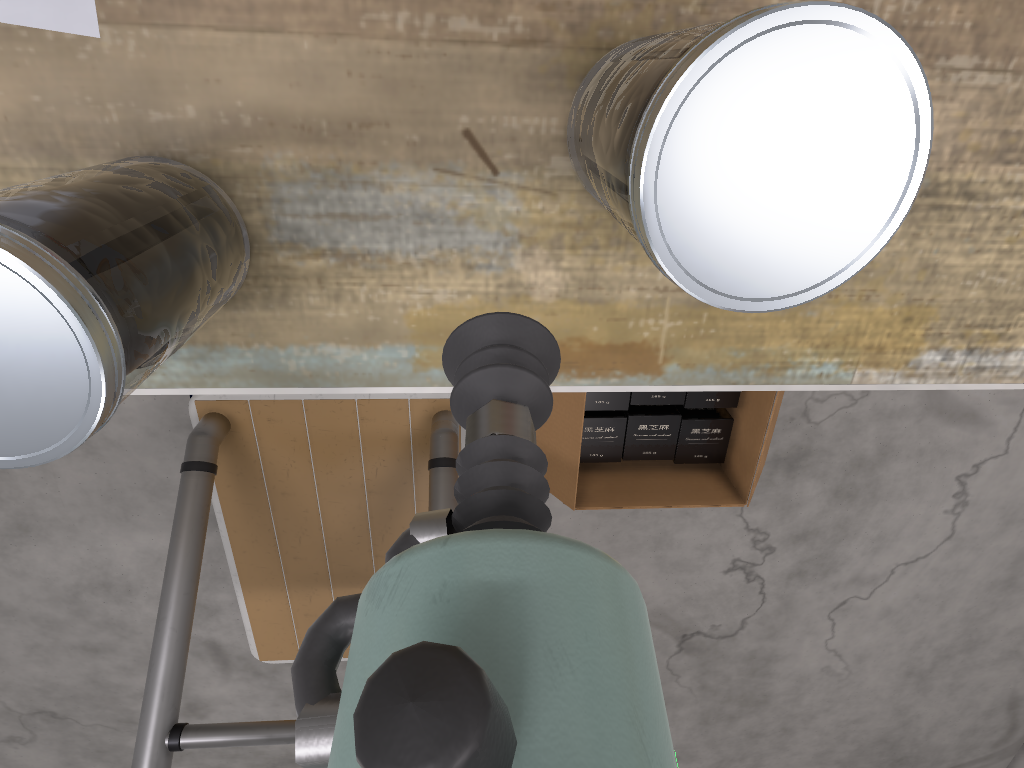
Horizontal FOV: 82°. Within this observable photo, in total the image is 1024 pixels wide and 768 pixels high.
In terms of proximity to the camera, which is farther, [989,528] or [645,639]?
[989,528]

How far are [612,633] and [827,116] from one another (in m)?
0.172

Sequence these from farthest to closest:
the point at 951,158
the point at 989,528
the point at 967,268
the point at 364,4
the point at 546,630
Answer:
the point at 989,528 > the point at 967,268 > the point at 951,158 > the point at 364,4 > the point at 546,630

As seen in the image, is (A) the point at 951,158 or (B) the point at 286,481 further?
(B) the point at 286,481

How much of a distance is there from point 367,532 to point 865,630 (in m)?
1.448

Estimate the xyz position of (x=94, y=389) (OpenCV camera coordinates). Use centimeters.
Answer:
(-14.2, 0.2, 20.1)

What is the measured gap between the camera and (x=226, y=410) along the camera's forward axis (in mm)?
1080

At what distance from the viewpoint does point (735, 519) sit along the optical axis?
1.470 metres

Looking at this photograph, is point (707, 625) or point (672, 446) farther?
point (707, 625)

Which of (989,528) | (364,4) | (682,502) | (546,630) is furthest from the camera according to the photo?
(989,528)

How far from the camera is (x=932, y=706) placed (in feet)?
6.205

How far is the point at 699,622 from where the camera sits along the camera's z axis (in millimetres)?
1636

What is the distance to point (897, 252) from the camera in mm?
367

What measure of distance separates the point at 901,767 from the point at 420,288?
259.2 centimetres

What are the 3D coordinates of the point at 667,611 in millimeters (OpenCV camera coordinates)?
(422, 617, 1607)

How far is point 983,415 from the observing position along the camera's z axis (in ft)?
4.498

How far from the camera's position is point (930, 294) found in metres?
0.382

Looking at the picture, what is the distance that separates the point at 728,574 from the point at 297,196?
153.2cm

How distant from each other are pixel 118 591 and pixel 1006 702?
2.644m

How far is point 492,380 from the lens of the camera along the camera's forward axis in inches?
4.29

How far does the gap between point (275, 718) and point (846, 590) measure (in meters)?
1.645

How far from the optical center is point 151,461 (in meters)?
1.283

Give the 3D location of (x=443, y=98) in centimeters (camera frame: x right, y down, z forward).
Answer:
(-3.6, -15.0, 31.1)
